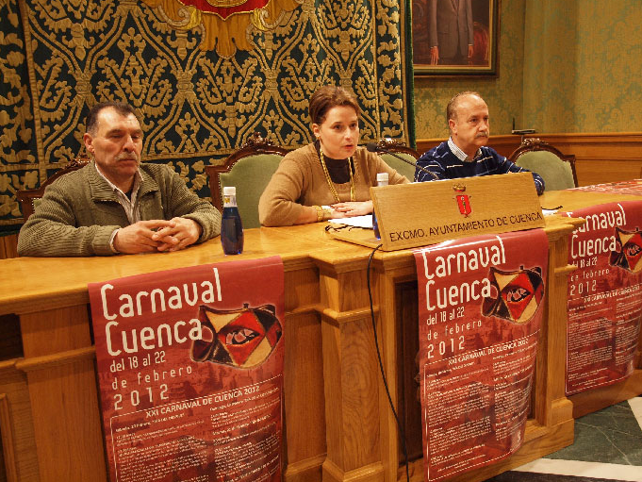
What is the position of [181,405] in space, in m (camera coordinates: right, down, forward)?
(-0.33, 0.39, 1.44)

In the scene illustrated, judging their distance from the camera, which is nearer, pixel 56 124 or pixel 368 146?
pixel 368 146

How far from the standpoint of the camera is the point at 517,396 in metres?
1.80

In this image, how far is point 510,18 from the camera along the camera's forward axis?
4.92m

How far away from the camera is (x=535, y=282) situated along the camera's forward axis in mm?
1791

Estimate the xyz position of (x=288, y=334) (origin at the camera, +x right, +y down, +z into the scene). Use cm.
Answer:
(-9, 25, 164)

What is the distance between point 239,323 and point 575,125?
165 inches

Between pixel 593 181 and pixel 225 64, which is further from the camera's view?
pixel 593 181

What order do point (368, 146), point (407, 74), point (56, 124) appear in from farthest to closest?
point (407, 74)
point (56, 124)
point (368, 146)

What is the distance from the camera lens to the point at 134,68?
323cm

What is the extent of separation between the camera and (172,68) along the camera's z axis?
3.33 m

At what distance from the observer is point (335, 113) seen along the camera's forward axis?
2.41 meters

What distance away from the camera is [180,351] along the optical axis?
1.43 metres

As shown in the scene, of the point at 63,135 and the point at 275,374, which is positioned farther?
the point at 63,135

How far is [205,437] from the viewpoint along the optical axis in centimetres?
147

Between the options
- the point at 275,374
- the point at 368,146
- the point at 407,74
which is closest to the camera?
the point at 275,374

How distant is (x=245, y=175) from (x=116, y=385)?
1504 mm

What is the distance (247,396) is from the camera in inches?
59.8

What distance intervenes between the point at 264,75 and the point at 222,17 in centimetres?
40

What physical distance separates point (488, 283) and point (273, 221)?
0.86 meters

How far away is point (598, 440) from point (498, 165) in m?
1.23

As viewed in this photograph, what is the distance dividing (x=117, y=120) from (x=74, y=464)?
1017 millimetres

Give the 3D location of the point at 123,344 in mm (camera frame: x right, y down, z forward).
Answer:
(-450, 235, 1373)
